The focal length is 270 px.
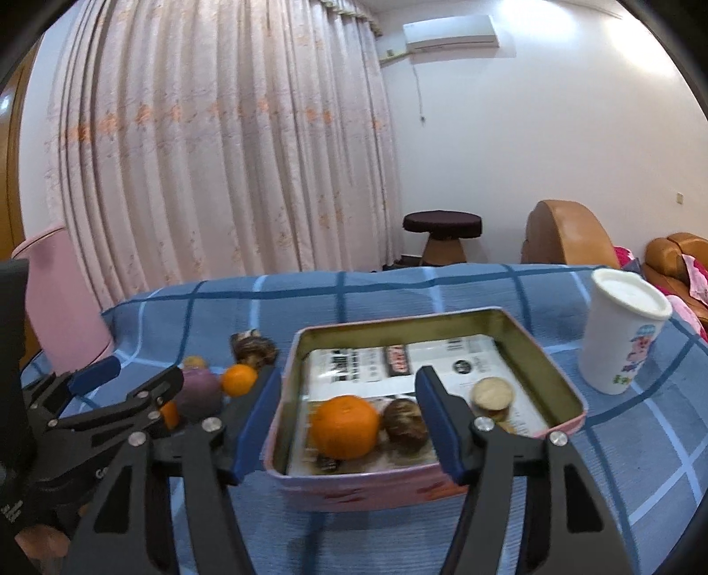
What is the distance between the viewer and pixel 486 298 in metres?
0.269

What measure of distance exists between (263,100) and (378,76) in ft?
4.486

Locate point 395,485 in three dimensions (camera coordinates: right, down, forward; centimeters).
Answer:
(2.5, 9.3, 11.4)

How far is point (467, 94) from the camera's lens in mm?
1603

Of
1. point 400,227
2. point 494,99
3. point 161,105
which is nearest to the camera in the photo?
point 161,105

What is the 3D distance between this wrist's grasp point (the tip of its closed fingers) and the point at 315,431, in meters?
0.062

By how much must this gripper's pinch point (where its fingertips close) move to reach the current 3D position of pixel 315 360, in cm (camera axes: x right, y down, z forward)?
(-3.0, 1.8, 12.5)

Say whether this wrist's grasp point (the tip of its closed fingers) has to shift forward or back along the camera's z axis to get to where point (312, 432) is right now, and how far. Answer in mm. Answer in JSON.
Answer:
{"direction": "forward", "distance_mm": 36}

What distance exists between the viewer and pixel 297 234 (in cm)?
148.4

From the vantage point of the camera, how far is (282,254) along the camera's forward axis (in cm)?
137.5

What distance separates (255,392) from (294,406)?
0.118 meters

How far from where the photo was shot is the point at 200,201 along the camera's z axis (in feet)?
3.320

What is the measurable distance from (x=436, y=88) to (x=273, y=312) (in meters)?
2.498

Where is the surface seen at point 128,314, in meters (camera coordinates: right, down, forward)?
(-0.353, 0.019, 0.338)

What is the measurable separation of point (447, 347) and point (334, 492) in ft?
0.600

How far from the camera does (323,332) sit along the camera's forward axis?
0.248 meters

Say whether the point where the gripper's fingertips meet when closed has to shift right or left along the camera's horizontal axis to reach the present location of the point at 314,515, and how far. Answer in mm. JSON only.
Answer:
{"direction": "left", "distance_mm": 20}

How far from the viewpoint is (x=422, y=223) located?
182.6 centimetres

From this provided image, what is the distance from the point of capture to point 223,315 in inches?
12.41

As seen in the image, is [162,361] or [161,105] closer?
[162,361]

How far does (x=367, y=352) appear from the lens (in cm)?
25.8

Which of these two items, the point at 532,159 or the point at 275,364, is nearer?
the point at 275,364

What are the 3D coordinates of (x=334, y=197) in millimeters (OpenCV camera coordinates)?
(-72, -691, 1695)

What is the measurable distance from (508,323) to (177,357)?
377 mm

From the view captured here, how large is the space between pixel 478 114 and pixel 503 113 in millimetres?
226

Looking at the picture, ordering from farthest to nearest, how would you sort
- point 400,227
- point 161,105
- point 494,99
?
point 400,227, point 494,99, point 161,105

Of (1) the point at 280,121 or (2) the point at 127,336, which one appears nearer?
(2) the point at 127,336
